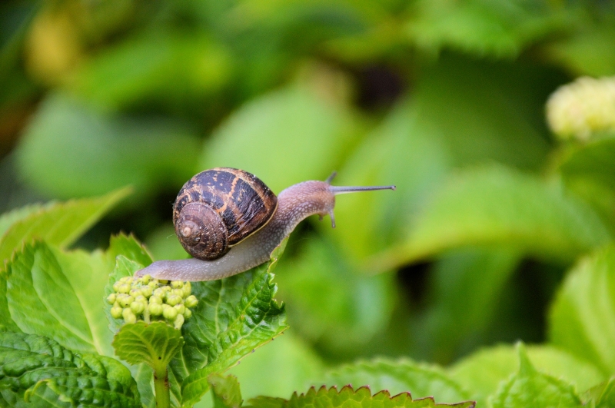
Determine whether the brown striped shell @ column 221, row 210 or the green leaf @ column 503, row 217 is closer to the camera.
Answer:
The brown striped shell is in front.
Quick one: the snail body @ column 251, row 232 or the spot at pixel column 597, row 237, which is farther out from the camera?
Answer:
The spot at pixel column 597, row 237 is the farther one.
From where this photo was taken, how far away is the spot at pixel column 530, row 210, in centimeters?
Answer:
Around 33.9 cm.
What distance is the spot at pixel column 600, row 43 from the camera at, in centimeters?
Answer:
41.2 cm.
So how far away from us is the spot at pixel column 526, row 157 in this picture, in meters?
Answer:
Roughly 0.452 m.
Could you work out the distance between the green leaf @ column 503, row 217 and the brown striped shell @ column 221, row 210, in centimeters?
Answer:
Roughly 12.6 cm in a straight line.
